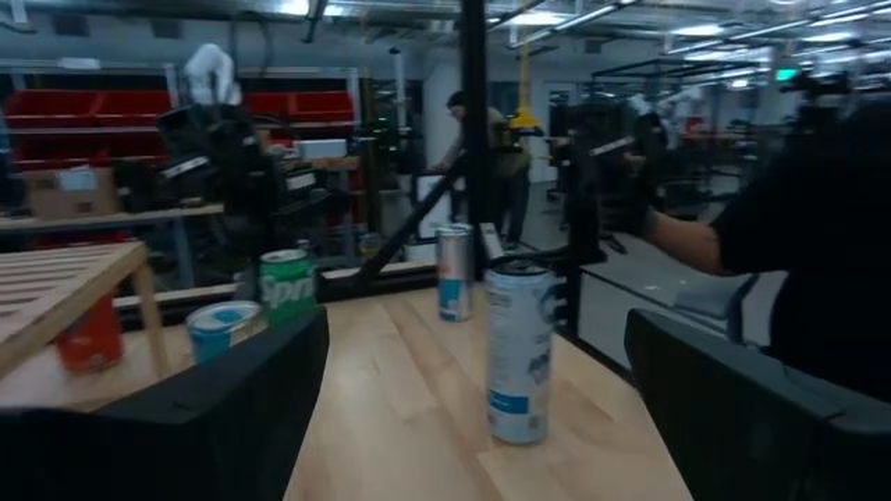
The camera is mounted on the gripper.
**Question:** Work out how much the end effector should move sideways and vertically to point at the silver can. I need it in centimetres. Digits only. Count right and down as positive.
**Answer:** [4.7, 14.3]

**Question:** how much further does the gripper need to advance to be level with the silver can
I need it in centimetres. Digits only.
**Answer:** 22.4

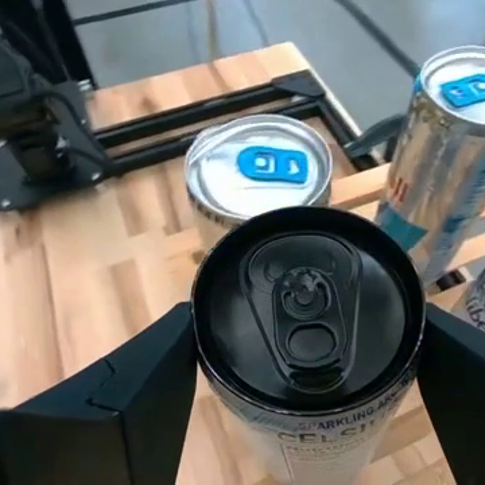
**Question:** Work out how much the end effector should move sideways and vertically to point at the black-topped silver can at (x=306, y=317). I need it in centimetres. Digits only. Positive means right and down.
**Answer:** [-0.2, -0.8]

